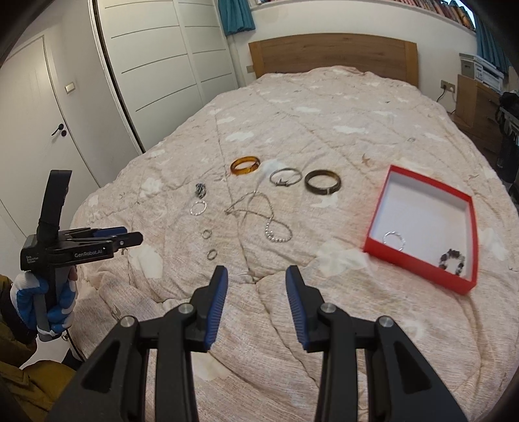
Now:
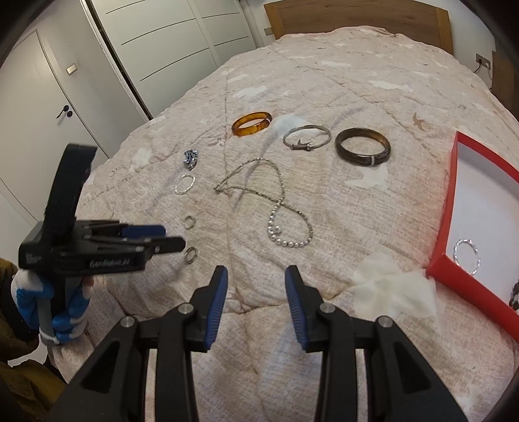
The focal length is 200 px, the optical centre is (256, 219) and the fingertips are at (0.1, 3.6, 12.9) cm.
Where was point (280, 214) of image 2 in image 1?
[272, 225]
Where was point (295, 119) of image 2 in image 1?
[277, 163]
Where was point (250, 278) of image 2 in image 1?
[258, 259]
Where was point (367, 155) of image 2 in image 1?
[324, 188]
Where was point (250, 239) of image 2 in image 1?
[255, 239]
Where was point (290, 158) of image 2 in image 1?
[275, 192]
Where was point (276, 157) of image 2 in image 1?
[266, 190]
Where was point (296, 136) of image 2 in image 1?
[279, 176]
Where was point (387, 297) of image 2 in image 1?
[336, 260]
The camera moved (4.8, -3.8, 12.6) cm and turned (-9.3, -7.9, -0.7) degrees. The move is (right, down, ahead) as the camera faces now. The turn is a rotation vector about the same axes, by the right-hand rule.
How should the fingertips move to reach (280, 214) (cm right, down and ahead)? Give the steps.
Same point in image 1: (272, 225)
Lens distortion: small
Without the rotation = (272, 225) rotated by (9.3, 7.9, 0.7) degrees = (301, 192)
Parallax in y = 192 - 214 = -22 px
Pixels from centre = 192 - 219 = -27 px
Depth = (focal length · move down - pixels from centre · move ahead) / parallax = (200 · (-3.8) - (-27) · 12.6) / (-22) = (-760 - (-340.2)) / (-22) = -419.8 / (-22) = 19.1 cm
Right of the camera = (x - centre x) · depth / focal length = (280 - 256) · 19.1 / 200 = 2.3 cm
Down from the camera = (y - centre y) · depth / focal length = (214 - 219) · 19.1 / 200 = -0.5 cm
Offset = (right, down, depth) - fingertips = (2.3, -0.5, 19.1) - (0.1, 3.6, 12.9) = (2.2, -4.1, 6.2) cm
Is that point where the fingertips would close? no
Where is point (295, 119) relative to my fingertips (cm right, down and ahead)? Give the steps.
Same point in image 1: (277, 163)
Lens distortion: too large to triangulate
Depth ≈ 29.6 cm
Right of the camera ≈ 6.4 cm
Down from the camera ≈ -16.3 cm
Offset = (right, down, depth) - fingertips = (6.4, -16.3, 29.6) - (0.1, 3.6, 12.9) = (6.3, -19.9, 16.7) cm
Is that point where the fingertips would close? no
